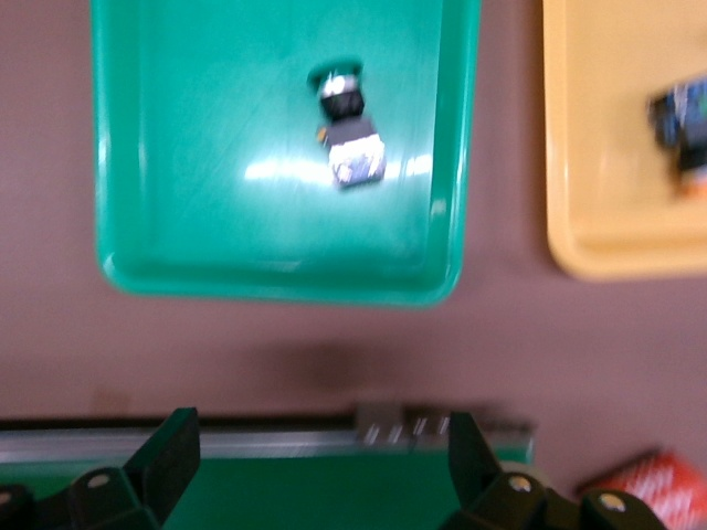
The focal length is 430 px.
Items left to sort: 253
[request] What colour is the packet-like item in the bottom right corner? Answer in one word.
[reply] Red
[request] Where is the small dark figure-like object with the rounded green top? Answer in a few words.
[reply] In the green tray
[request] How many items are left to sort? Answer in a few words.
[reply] 253 items
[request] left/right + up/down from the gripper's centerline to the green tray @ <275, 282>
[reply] 4.5 centimeters to the left / 3.2 centimeters up
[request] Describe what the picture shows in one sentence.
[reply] Seen from above, a green tray and a yellow tray each hold a small object on a pinkish-brown surface, with black gripper fingers at the bottom edge.
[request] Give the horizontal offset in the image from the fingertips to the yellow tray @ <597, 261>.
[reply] 18.1 centimeters to the right
